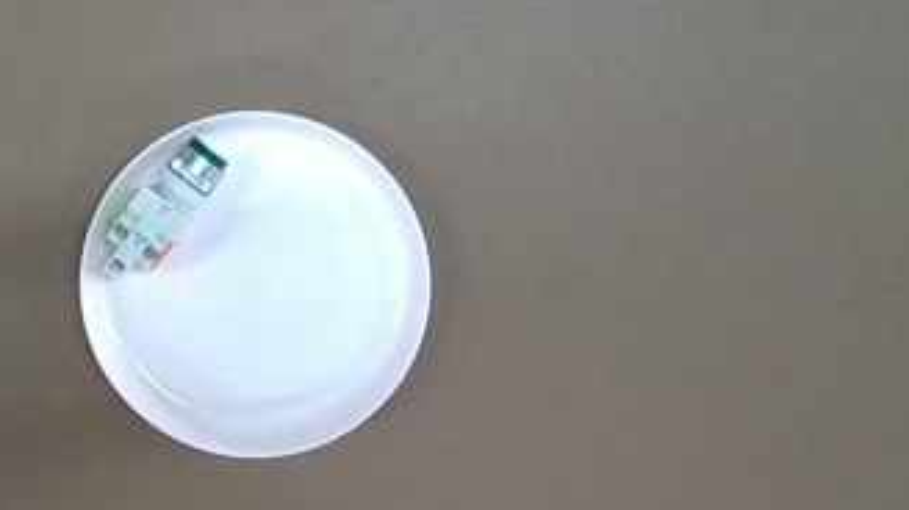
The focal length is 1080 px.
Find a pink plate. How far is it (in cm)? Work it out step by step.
Location: (306, 331)
Opposite edges: (78, 285), (430, 285)
Span in the image = 430 - 78 = 352 px
Actual span: about 18.7 cm
Distance = focal length * actual span / span in the image = 1080 * 18.7 / 352 = 57.4 cm
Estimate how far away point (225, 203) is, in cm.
57.4
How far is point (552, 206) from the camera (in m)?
0.584
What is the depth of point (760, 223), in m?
0.590
